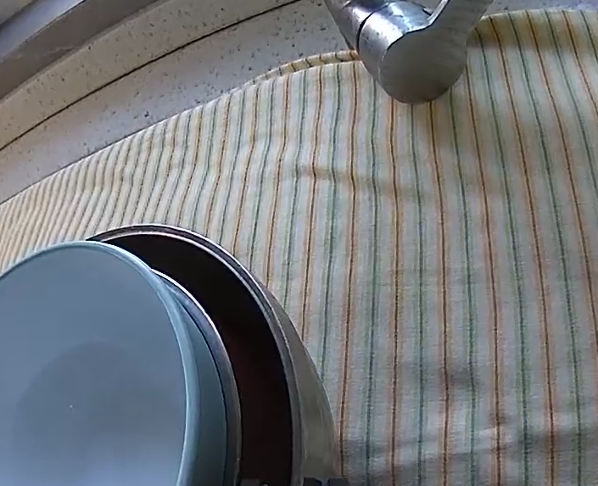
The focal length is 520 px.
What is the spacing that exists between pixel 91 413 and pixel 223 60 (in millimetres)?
323

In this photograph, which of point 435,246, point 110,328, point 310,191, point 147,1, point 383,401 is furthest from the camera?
point 147,1

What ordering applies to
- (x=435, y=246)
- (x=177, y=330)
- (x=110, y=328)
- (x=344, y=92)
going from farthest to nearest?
(x=344, y=92), (x=435, y=246), (x=110, y=328), (x=177, y=330)

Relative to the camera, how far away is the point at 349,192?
0.230m

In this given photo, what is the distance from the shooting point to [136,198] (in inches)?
11.70

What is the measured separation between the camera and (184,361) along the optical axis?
10.9 centimetres

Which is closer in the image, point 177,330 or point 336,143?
point 177,330

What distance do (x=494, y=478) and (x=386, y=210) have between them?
11.5 centimetres

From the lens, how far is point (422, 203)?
21.3 cm

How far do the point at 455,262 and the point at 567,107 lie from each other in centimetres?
9.1

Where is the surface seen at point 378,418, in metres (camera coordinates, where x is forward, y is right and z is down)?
(0.176, 0.028, 0.061)

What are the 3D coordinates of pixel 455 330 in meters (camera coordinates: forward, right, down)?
(0.181, 0.056, 0.030)

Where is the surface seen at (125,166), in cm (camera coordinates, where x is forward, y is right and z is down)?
(31.8, -10.7, -5.1)

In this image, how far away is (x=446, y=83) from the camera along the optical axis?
0.755 ft

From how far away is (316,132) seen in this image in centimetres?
25.6

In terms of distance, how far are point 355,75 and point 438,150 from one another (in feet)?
0.240

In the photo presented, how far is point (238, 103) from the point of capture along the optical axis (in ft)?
0.969

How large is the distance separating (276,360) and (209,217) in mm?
140

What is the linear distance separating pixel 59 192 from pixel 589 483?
1.157 ft

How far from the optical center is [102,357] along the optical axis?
0.446 ft

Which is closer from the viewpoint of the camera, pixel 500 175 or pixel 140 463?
pixel 140 463

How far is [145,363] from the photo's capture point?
0.127m

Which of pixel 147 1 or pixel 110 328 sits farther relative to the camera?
pixel 147 1
